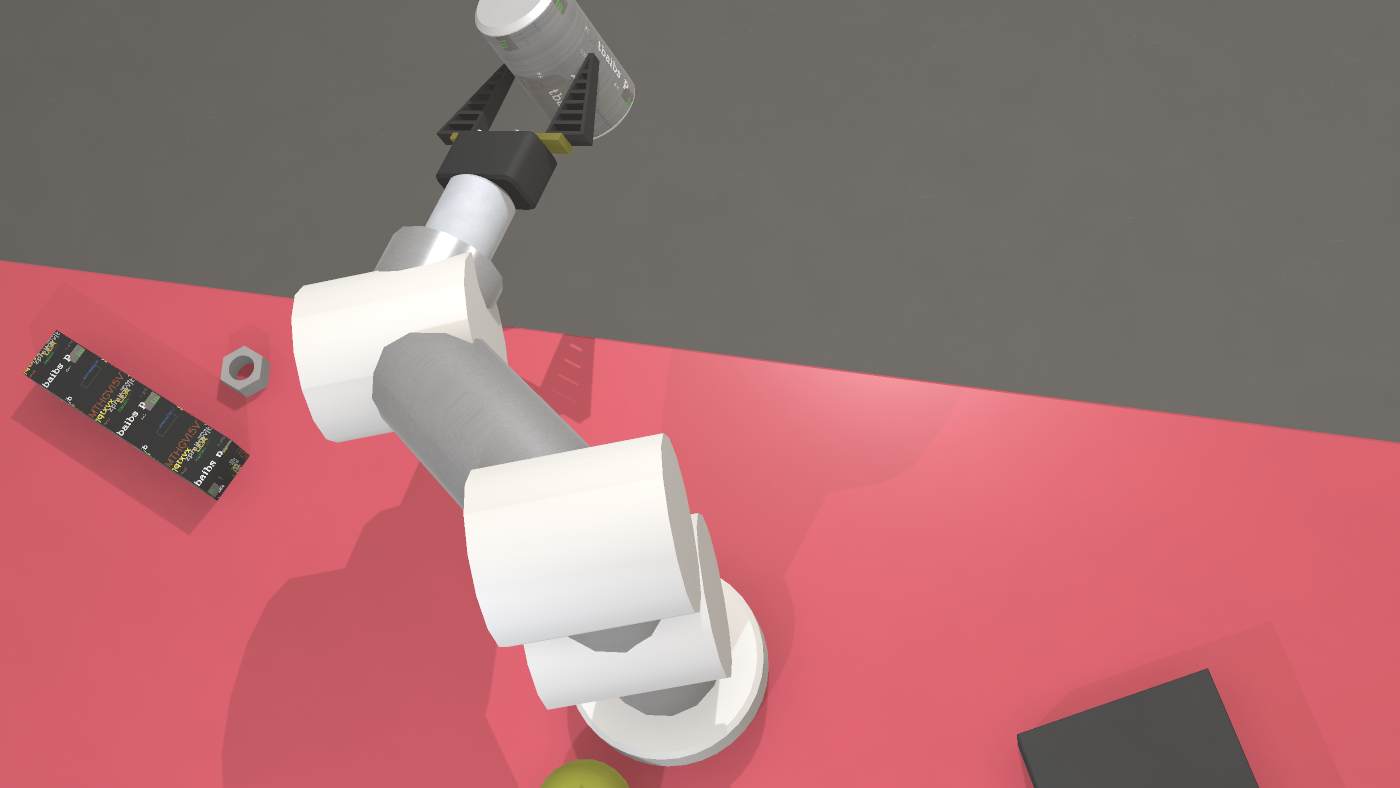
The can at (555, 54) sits 1.32 metres from the camera.
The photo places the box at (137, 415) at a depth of 1.46 metres.
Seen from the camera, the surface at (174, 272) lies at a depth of 2.42 metres.
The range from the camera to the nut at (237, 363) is 1.49 metres.
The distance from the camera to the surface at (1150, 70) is 2.29 metres.
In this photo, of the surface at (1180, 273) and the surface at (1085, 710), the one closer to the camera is the surface at (1085, 710).
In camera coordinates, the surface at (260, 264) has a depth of 2.40 metres.
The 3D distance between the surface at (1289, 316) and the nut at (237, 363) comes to 1.23 metres.
